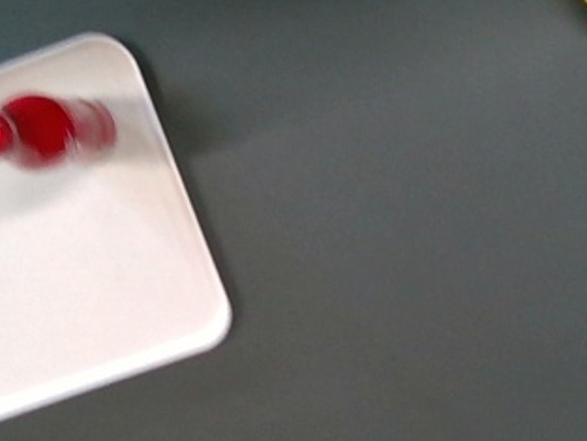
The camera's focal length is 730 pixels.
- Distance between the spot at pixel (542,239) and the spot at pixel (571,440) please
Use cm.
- 18.3 cm
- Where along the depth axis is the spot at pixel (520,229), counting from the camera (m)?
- 0.594 m
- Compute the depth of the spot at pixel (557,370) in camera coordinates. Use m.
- 0.606 m
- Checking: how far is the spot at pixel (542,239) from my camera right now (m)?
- 0.594 m
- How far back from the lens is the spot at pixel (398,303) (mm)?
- 603 mm
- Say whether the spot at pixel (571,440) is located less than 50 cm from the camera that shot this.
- no
